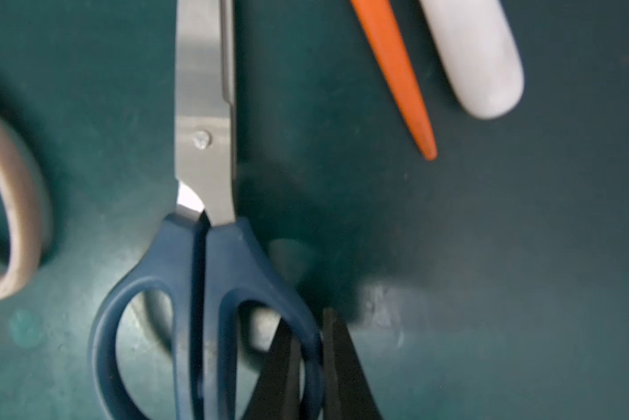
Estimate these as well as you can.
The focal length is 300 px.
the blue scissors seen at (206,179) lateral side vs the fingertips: left
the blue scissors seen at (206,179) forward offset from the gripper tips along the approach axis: 1.0 cm
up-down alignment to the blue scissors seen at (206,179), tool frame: up by 4.8 cm
